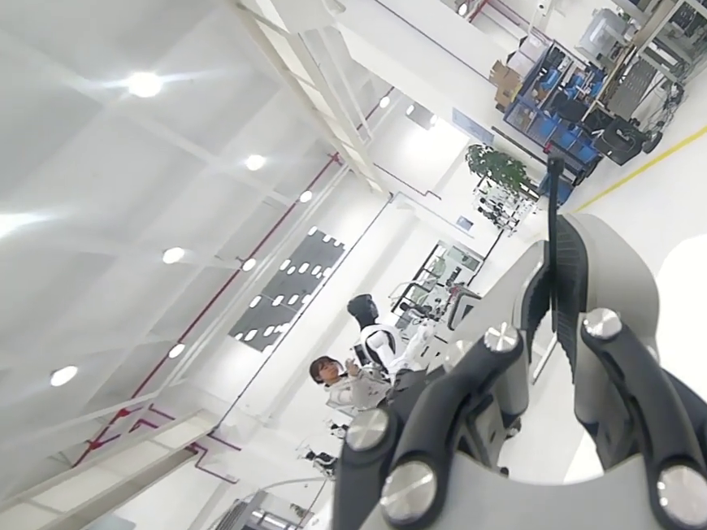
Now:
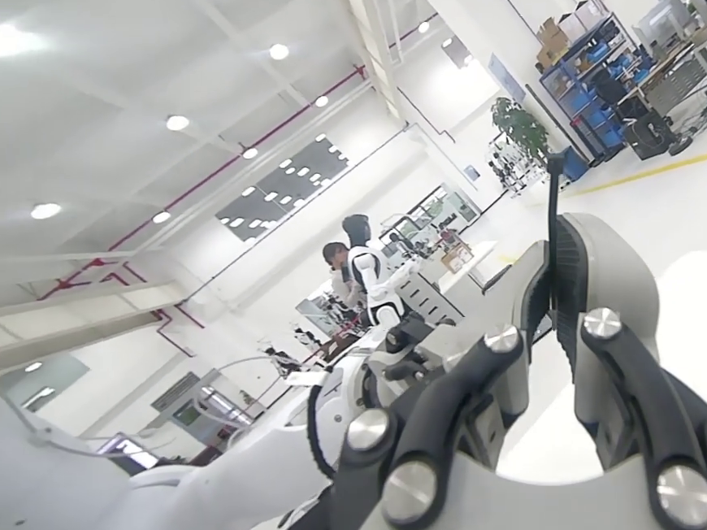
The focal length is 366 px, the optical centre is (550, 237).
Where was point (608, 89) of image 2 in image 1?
[569, 109]
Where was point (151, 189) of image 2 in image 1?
[161, 326]
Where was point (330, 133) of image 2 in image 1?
[321, 224]
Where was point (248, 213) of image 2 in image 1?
[259, 322]
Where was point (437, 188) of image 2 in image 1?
[435, 247]
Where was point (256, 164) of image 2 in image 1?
[257, 273]
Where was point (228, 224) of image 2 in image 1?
[243, 339]
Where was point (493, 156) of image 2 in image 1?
[480, 202]
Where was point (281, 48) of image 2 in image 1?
[256, 158]
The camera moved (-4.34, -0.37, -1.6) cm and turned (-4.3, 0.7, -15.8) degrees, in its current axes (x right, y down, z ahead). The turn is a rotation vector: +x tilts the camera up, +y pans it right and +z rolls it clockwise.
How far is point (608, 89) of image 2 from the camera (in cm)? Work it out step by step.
In image 1: (569, 109)
Lens distortion: small
Corrected for the turn = (569, 109) rotated by (4.3, -0.7, 15.8) degrees = (604, 88)
Disparity in x = 604 - 608 = -4 px, too small to triangulate
Depth ~ 453.2 cm
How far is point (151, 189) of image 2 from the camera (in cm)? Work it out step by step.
In image 1: (161, 326)
Lens distortion: small
Corrected for the turn = (161, 326) rotated by (4.3, -0.7, 15.8) degrees = (147, 189)
Disparity in x = 147 - 151 = -4 px, too small to triangulate
Depth ~ 519.0 cm
